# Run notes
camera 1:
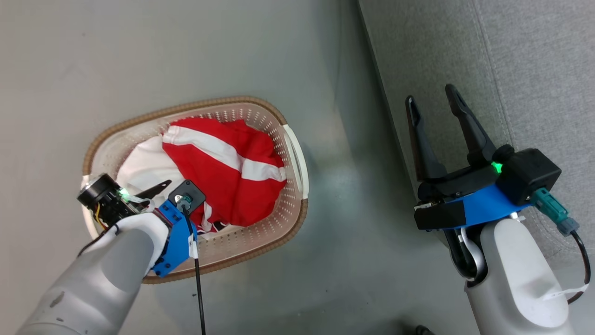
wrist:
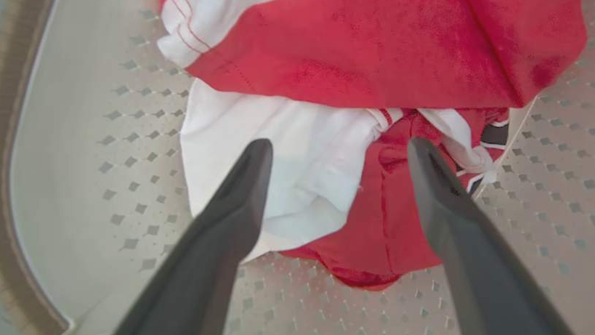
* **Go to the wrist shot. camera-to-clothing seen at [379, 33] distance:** 0.152 m
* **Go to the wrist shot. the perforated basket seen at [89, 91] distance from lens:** 0.175 m
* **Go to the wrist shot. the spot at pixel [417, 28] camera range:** 0.149 m
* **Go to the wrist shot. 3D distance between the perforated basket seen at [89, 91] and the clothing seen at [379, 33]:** 0.137 m
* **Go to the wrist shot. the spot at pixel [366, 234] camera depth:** 0.187 m
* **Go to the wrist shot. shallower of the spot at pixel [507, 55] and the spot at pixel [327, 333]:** the spot at pixel [507, 55]
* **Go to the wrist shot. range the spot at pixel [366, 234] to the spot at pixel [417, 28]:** 0.106 m
